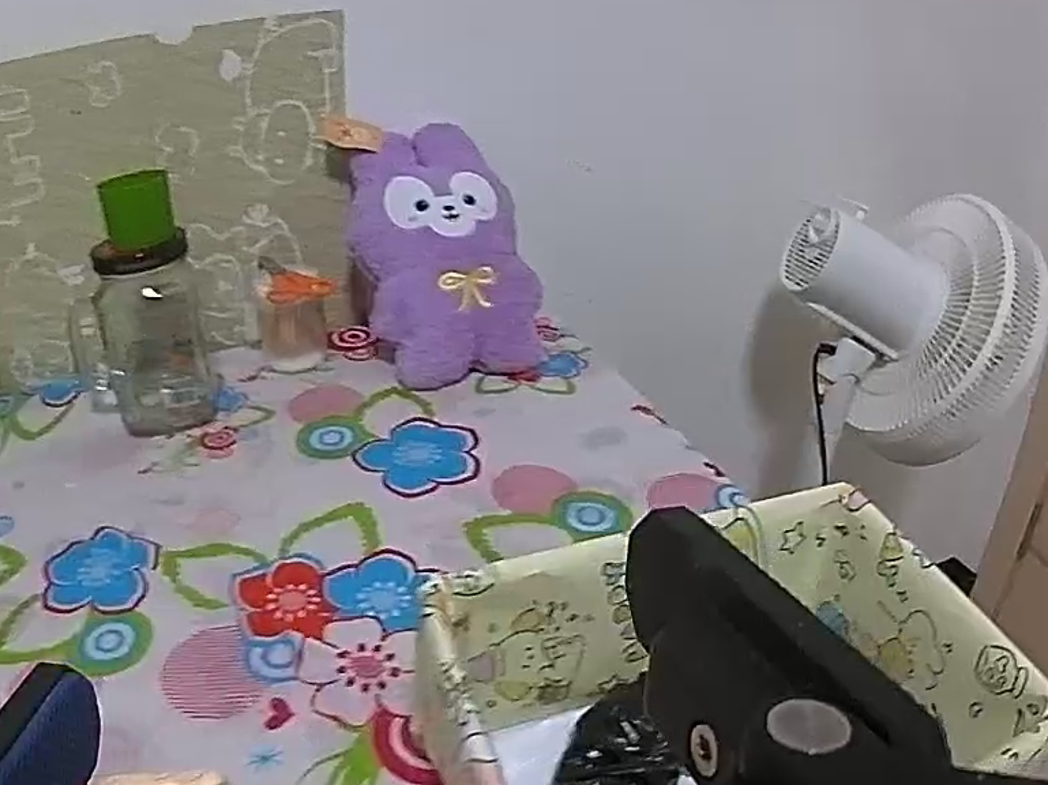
> camera-relative depth of the box located at (533,635) versus the purple plush toy: farther or closer?
closer
> Is the width of the purple plush toy over 30 centimetres?
no
> quick one: in the image, would the purple plush toy go down or up to get to the box located at (533,635)?
down
